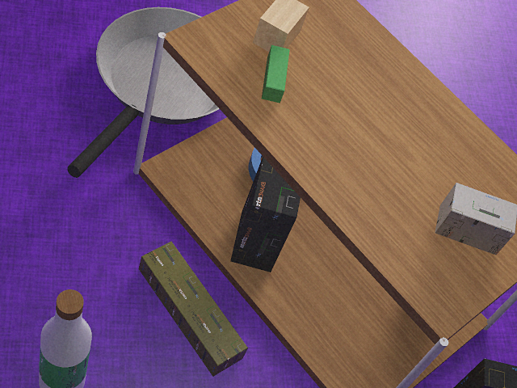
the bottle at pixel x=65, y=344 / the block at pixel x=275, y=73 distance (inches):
16.3
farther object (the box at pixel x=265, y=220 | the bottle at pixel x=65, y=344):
box
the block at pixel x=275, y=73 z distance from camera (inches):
44.4
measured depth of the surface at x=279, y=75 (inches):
44.4
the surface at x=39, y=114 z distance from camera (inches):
56.1
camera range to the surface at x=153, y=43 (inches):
61.1
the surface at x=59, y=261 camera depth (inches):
50.9
